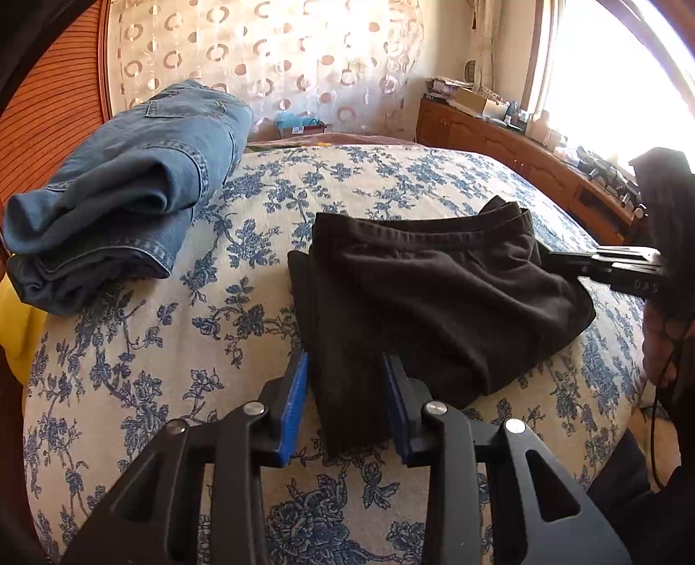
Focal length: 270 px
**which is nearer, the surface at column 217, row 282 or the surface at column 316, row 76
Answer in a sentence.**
It looks like the surface at column 217, row 282 is nearer.

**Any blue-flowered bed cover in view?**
Yes.

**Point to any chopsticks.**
No chopsticks in view, so I can't say.

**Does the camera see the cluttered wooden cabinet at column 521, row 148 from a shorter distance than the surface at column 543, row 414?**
No.

